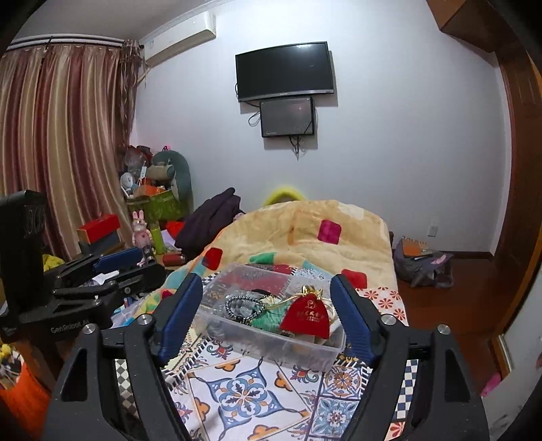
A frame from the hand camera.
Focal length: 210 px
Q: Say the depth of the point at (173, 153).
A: Approx. 176.1 centimetres.
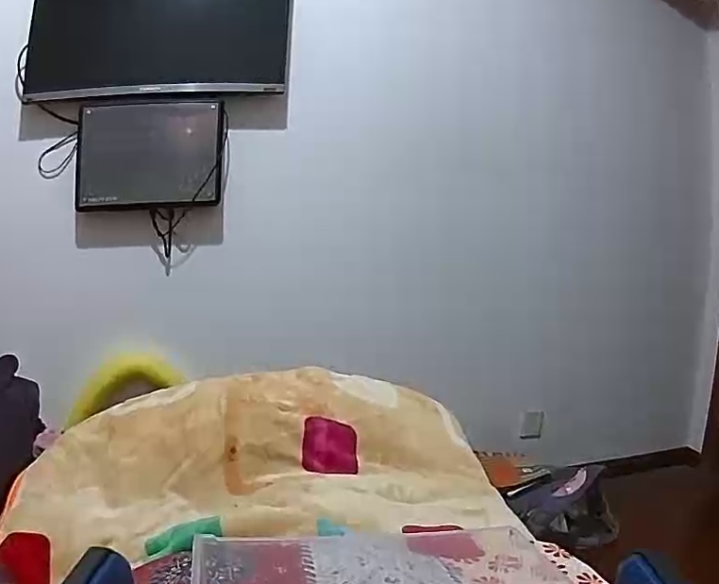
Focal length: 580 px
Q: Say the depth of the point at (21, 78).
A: Approx. 137.6 centimetres.
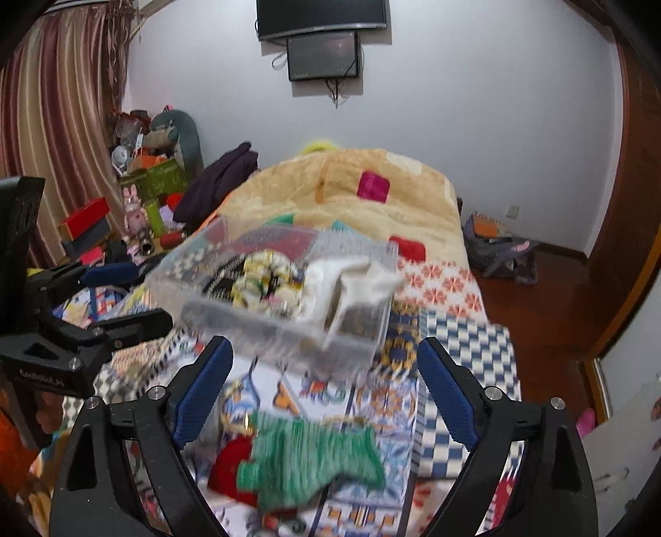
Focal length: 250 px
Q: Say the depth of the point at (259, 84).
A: Approx. 122.6 centimetres.
